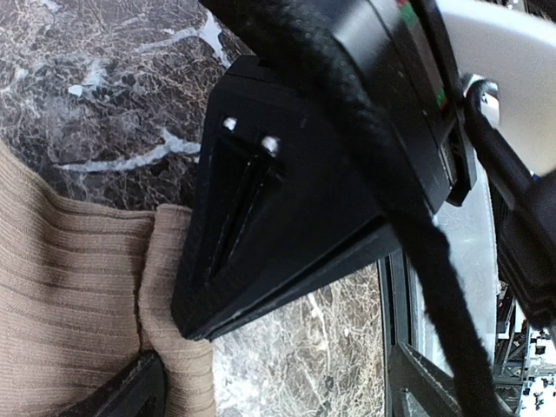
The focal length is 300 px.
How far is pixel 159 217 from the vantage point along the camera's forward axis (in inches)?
4.06

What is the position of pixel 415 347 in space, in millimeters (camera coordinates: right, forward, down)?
(127, 222, 121)

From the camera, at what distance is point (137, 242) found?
0.324 ft

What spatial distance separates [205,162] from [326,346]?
0.123 metres

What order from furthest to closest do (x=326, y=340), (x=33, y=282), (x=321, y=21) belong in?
(x=326, y=340) → (x=33, y=282) → (x=321, y=21)

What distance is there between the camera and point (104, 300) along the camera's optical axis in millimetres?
87

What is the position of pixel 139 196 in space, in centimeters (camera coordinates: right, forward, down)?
(-4.9, 10.4, -0.5)

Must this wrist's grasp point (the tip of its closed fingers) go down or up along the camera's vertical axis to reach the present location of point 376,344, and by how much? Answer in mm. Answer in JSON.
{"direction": "down", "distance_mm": 40}

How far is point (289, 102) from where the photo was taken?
0.201 feet

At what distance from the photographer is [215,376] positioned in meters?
0.111

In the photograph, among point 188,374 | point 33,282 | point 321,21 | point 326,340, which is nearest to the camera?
point 321,21

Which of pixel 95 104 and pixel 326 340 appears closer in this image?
pixel 95 104

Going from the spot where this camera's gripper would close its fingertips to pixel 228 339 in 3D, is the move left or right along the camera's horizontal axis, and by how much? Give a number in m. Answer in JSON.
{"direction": "left", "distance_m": 0.021}

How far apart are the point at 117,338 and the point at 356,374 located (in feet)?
0.492

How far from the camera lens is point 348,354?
0.544 feet

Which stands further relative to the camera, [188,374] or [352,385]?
[352,385]

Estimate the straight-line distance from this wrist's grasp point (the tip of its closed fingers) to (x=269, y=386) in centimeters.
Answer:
4.6

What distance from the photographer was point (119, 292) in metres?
0.090

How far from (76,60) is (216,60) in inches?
2.69

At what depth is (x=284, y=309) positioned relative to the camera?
0.457ft

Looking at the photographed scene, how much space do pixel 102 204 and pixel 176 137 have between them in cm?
4.1

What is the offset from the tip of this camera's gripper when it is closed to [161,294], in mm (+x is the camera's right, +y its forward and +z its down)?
(-40, 1, -26)

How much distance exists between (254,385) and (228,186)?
0.093m

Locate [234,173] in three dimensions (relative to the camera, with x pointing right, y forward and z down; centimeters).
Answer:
(-1.2, 9.3, -1.1)

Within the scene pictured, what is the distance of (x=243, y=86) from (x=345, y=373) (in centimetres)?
16.8

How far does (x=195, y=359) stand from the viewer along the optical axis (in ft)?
0.310

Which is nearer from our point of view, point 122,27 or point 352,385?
point 122,27
